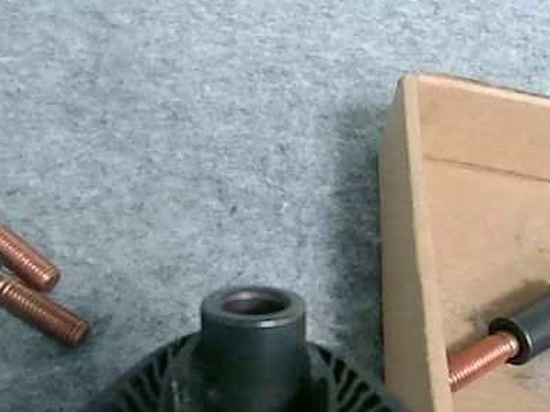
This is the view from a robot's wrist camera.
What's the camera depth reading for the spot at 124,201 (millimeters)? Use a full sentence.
Along the camera's viewing axis, the spot at 124,201 is 235 mm out.
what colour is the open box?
light brown
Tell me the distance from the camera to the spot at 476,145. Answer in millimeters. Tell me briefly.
The depth of the spot at 476,145 is 274 mm.
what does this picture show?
it shows some copper-coloured threaded rods and black cylindrical parts, with a cardboard box on a grey fuzzy surface.
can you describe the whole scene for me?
a grey, felt-like surface has two copper-coloured threaded rods at the left and an open cardboard box at the right. inside the box is another threaded rod with a black cylinder on its end. a dark hollow cylinder stands up at the bottom of the view, with black ridged parts around it.
